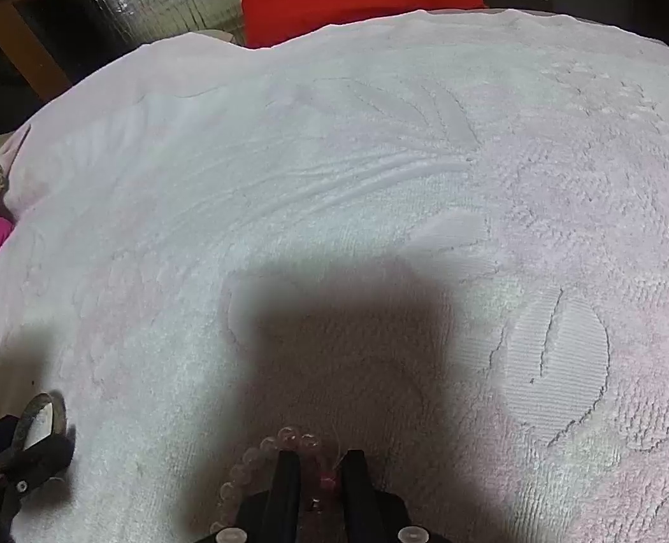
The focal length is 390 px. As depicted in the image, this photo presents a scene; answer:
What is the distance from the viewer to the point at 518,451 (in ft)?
0.331

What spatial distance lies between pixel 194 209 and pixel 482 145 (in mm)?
169

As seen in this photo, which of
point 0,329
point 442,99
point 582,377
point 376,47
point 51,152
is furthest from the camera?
point 51,152

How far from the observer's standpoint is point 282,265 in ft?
0.563

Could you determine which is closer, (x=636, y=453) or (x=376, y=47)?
(x=636, y=453)

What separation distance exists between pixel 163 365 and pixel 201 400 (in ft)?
0.105

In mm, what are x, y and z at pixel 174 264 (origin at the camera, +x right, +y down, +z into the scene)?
(-85, -6, 200)

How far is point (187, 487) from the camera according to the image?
12.2cm

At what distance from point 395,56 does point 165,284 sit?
265mm

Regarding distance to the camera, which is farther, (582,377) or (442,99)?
(442,99)

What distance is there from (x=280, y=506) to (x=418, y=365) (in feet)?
0.221

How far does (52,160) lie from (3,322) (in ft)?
1.092

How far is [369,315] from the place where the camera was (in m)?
0.144

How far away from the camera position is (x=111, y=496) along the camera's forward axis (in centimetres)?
12.8

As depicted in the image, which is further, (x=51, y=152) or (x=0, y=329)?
(x=51, y=152)

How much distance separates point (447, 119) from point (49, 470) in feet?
0.933

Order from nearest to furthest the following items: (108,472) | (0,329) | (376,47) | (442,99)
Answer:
(108,472) → (442,99) → (0,329) → (376,47)

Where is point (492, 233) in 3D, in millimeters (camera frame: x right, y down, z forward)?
(64, -18, 151)

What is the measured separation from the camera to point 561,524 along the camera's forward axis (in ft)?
0.272

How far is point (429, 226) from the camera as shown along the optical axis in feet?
0.528

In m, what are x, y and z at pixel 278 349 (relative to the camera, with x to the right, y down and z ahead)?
(-0.021, 0.030, 0.147)

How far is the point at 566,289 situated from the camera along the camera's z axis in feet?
0.424

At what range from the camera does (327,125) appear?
24.6 cm
